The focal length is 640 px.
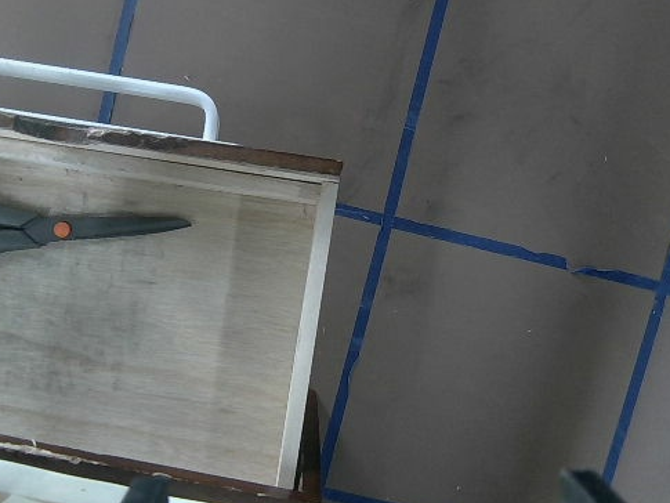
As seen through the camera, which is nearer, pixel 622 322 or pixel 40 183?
pixel 40 183

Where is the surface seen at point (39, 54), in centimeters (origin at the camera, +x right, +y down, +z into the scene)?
(-23.7, -15.8, 50.5)

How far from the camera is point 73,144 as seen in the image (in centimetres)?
34.8

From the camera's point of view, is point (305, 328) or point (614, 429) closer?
point (305, 328)

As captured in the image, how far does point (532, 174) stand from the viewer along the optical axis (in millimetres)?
526

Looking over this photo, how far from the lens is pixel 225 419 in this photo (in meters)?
0.407

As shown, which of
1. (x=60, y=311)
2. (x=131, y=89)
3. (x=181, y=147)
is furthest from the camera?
(x=60, y=311)

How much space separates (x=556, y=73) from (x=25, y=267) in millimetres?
419

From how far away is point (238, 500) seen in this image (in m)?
0.325

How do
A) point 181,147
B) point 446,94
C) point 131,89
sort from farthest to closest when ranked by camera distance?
point 446,94 > point 131,89 > point 181,147

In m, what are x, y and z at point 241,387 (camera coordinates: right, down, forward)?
(-0.060, 0.087, 0.407)

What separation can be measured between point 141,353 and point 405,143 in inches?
10.34

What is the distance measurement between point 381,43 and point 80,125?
25.8 centimetres

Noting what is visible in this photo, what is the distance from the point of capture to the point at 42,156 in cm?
36.4

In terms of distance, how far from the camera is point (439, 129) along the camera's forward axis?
1.707ft

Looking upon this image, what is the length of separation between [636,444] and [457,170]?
27.6 centimetres

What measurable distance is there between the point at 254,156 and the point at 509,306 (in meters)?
0.283

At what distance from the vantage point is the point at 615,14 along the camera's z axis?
1.697 feet

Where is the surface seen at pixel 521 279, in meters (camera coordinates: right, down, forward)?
(0.153, 0.023, 0.533)

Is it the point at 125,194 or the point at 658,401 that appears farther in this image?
the point at 658,401

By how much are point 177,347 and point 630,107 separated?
399 millimetres

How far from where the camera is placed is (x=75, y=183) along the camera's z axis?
1.318 feet

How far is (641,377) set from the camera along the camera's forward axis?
1.783 feet
